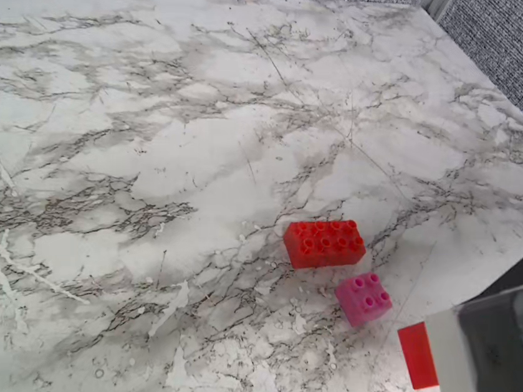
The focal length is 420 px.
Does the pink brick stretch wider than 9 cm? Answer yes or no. no
